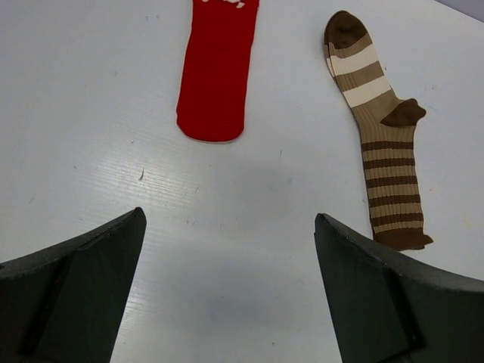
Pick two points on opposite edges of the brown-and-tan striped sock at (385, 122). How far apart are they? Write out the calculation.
True size ≈ 31.3 cm
Edge pixels: (358, 19), (419, 248)
Apparent size = √((419 - 358)² + (248 - 19)²) = 237 px
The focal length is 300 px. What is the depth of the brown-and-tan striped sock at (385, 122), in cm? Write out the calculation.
Depth = focal length · true size / apparent size = 300 · 31.3 / 237 = 39.6 cm
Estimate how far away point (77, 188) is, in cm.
31.4
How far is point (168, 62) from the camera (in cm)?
35.2
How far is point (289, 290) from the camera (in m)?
0.348
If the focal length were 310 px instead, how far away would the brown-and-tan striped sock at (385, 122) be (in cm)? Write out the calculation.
Depth = focal length · true size / apparent size = 310 · 31.3 / 237 = 40.9 cm
